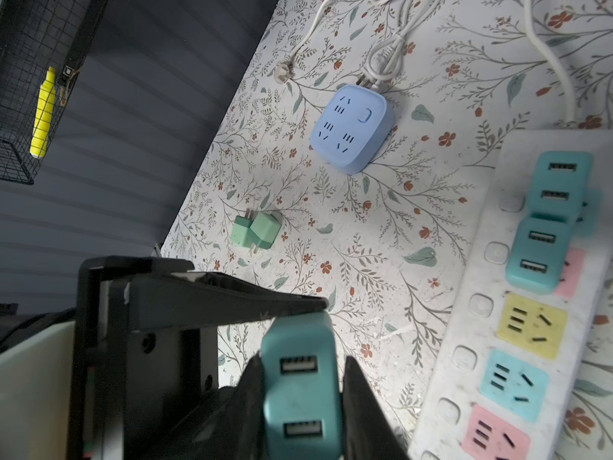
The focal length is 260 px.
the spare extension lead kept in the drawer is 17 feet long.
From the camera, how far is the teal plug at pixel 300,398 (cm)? The teal plug at pixel 300,398 lies at roughly 8.3 cm from the camera.
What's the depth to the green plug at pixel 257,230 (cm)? The z-distance from the camera to the green plug at pixel 257,230 is 41.1 cm.
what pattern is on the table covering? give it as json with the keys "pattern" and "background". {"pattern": "flowers, leaves and thin branches", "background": "white"}
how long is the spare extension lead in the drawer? 17 feet
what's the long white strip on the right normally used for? powering several devices at once
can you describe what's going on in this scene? a black gripper is holding a teal piece with usb-style ports over a table covered in a floral cloth. a white power strip with colourful sockets is on the right, and a light blue socket block with a white cord is near the top. a couple of small green pieces sit on the cloth, with a dark grey ridged surface and a black wire basket off to the left.
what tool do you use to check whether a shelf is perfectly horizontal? a spirit level
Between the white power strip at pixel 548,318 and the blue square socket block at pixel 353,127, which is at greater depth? Between the blue square socket block at pixel 353,127 and the white power strip at pixel 548,318, the one that lies farther from the camera is the blue square socket block.
